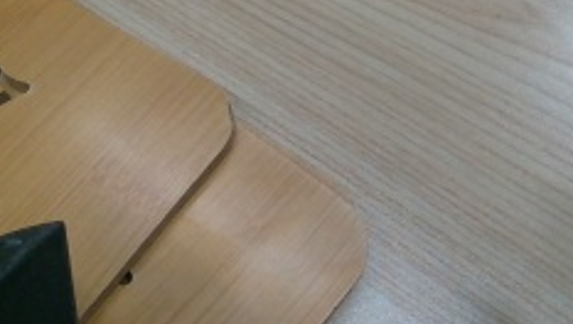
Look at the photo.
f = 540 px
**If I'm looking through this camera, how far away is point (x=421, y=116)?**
~13.5 cm

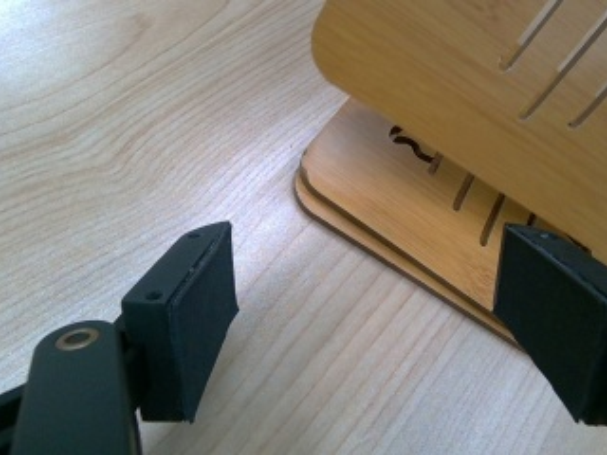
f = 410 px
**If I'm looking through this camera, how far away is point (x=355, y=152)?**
~15.1 cm

